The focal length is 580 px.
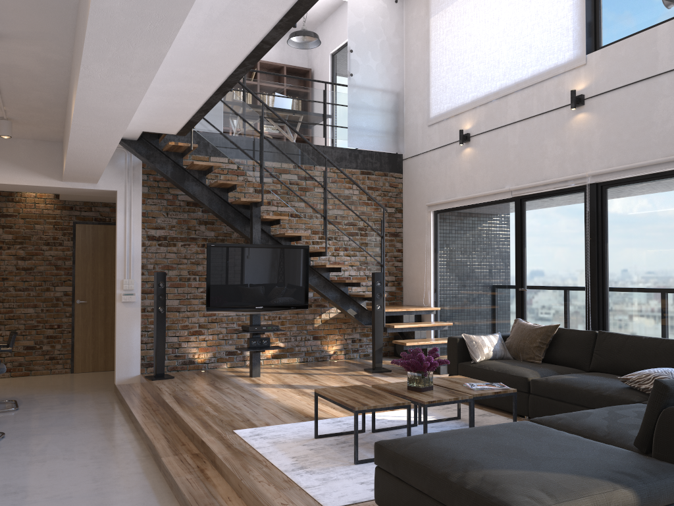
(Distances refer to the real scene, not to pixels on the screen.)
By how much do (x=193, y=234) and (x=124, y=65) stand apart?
4.37 m

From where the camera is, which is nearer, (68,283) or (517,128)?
(517,128)

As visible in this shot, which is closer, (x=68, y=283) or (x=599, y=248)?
(x=599, y=248)

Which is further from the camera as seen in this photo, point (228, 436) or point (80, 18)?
point (228, 436)

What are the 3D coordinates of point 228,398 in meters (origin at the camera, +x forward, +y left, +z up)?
(5.54, 1.03, -1.29)

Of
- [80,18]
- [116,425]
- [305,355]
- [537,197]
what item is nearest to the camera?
[80,18]

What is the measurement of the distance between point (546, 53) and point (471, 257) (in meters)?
2.48

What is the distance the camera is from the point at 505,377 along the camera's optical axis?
16.0 feet

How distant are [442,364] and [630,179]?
2.69 m

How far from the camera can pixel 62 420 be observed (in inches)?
218

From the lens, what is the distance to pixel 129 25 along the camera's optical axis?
97.3 inches

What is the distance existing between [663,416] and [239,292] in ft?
15.2

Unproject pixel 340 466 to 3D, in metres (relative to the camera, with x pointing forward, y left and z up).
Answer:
(3.54, -0.02, -1.24)

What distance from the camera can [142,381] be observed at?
6749 mm

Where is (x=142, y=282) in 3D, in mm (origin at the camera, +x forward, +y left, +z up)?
(6922, 2307, -249)

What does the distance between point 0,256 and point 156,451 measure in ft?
16.5

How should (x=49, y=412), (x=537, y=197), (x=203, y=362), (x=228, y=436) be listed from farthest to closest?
(x=203, y=362) > (x=537, y=197) > (x=49, y=412) > (x=228, y=436)

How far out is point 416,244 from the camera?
8.23 m

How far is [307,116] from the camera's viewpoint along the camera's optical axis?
8027 mm

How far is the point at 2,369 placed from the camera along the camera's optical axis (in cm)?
587

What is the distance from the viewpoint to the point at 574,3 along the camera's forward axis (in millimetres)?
5784

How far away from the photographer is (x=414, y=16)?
835cm

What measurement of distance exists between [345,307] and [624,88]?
158 inches
